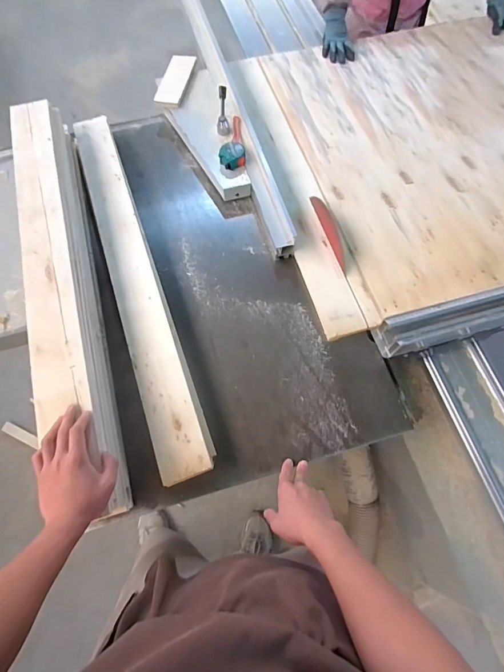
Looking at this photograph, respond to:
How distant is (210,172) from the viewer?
90.6cm

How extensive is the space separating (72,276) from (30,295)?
77 millimetres

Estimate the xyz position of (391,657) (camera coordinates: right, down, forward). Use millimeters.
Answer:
(140, 323, 368)

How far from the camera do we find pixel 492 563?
0.777 m

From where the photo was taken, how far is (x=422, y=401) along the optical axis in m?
0.903

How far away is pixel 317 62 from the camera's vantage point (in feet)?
3.509

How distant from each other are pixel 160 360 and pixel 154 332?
64 mm

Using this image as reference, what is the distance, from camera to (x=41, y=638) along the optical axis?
3.441 ft

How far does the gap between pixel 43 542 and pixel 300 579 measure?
31.5 cm

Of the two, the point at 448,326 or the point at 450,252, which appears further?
the point at 450,252

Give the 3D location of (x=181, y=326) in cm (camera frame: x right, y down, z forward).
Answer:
(-15.0, -2.1, 78.0)

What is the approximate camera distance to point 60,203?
0.717 m

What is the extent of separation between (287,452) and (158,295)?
407 mm

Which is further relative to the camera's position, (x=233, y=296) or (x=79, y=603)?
(x=79, y=603)

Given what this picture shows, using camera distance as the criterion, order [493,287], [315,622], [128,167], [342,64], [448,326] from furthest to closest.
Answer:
[342,64] > [128,167] > [493,287] > [448,326] > [315,622]

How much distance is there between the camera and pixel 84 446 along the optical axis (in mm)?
520

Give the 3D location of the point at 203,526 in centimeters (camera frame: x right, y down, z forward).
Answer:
(-16.5, 64.3, 123.6)

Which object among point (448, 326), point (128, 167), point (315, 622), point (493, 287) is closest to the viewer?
point (315, 622)

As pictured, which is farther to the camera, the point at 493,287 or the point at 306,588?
the point at 493,287

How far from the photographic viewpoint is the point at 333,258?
84.8cm

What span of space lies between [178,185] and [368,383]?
66.4cm

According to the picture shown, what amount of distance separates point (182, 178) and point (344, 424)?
71.3cm

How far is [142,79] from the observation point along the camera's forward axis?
183.7cm
